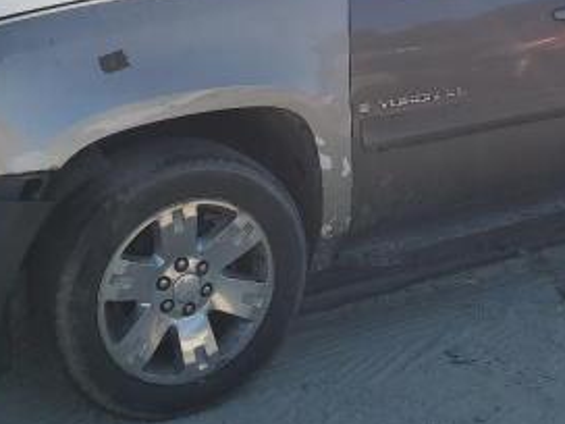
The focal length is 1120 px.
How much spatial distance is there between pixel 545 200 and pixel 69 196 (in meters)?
1.97

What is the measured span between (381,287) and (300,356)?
372 mm

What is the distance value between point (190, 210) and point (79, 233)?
0.34m

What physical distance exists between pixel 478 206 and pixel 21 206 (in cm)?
179

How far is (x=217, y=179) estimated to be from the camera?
3228mm

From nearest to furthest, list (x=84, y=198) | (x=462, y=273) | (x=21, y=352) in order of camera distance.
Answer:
(x=84, y=198) < (x=21, y=352) < (x=462, y=273)

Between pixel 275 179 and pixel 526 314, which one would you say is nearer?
pixel 275 179

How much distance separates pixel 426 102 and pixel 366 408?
0.99 metres

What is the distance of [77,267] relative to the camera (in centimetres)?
308

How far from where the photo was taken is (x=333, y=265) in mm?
3777

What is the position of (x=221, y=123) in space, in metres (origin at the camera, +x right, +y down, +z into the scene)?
(-0.19, -0.27, 3.44)

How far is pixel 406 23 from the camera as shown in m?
3.52

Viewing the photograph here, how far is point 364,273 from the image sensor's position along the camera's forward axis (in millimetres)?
3933

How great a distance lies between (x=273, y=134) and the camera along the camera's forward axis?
3.50 meters

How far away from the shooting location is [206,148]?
3.26m

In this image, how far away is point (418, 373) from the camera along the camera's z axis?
147 inches

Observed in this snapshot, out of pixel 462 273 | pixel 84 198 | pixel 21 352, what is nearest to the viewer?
pixel 84 198

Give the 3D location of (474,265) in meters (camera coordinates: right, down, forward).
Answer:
(0.71, 0.19, 4.14)

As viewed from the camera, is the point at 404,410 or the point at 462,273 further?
the point at 462,273

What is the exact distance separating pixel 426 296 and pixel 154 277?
140 cm

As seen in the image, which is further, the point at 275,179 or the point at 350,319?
the point at 350,319

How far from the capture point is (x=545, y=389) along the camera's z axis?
12.0ft

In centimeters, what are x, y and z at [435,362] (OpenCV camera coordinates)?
(51, 50, 380)
